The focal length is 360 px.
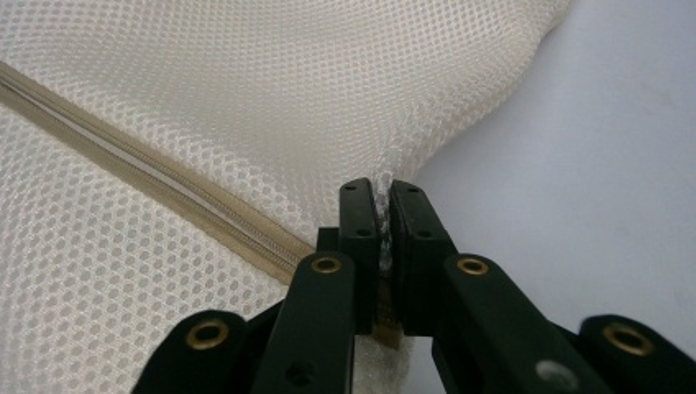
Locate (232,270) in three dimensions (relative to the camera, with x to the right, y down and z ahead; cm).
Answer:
(-3.5, 2.2, 10.7)

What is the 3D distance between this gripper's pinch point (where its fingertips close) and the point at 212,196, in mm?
54

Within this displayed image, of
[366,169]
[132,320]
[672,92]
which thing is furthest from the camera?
[672,92]

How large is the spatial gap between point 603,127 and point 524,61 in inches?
2.15

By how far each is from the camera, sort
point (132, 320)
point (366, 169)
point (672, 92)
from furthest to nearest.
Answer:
point (672, 92) > point (366, 169) > point (132, 320)

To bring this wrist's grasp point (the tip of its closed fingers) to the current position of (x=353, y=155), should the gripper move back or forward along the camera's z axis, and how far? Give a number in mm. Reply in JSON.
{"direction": "forward", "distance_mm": 46}

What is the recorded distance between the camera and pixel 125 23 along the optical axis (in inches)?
7.40

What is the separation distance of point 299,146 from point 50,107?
112 millimetres

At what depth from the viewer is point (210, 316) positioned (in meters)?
0.060

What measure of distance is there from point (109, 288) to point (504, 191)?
0.523 feet

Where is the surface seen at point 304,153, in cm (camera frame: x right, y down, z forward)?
(-1.9, -1.9, 15.5)

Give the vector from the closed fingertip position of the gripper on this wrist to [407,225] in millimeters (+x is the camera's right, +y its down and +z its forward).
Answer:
(5, 0, -33)

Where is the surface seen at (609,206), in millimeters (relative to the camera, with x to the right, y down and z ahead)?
(119, 4, 161)

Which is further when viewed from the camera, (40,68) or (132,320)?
(40,68)

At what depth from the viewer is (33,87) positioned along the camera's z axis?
16.4cm

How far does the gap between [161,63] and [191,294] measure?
5.20 inches

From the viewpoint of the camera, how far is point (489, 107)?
0.532ft

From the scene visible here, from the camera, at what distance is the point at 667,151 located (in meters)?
0.174

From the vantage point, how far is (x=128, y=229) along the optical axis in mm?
118

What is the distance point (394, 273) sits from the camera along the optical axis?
3.41 inches

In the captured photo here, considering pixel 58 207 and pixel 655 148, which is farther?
pixel 655 148

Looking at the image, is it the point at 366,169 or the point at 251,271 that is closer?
the point at 251,271

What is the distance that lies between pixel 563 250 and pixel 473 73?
9.0cm

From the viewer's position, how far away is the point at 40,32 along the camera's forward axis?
18.1 cm

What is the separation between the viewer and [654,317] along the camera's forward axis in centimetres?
13.7

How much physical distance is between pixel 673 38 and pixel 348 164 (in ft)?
0.728

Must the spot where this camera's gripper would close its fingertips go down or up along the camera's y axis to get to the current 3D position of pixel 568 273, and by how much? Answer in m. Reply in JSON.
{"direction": "down", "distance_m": 0.025}
